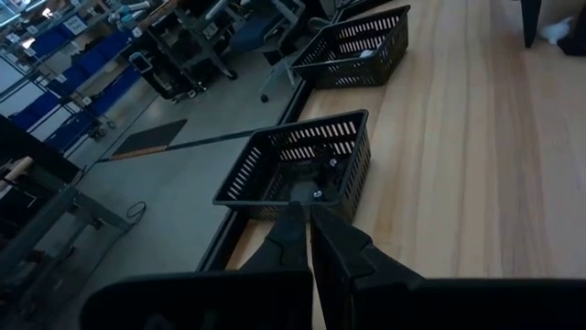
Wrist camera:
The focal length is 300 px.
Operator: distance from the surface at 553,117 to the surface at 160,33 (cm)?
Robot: ~402.1 cm
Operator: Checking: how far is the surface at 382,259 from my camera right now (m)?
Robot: ~0.067 m
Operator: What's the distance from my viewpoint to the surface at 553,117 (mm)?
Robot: ~239 mm
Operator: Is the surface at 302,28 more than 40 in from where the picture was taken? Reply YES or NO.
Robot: YES
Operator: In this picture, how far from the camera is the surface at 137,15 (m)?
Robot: ~3.438 m
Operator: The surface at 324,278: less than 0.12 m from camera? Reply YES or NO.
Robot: YES
